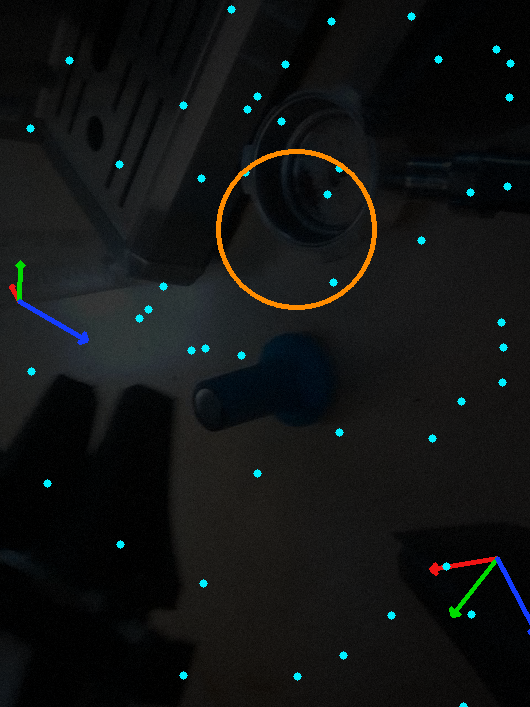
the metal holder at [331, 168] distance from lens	27 cm
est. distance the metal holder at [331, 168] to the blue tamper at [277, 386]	11 cm
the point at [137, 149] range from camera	34 cm
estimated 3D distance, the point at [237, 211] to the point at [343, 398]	12 cm
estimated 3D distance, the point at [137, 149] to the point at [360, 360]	16 cm
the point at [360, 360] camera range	34 cm
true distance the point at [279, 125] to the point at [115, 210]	13 cm
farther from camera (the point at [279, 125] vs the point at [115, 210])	the point at [115, 210]
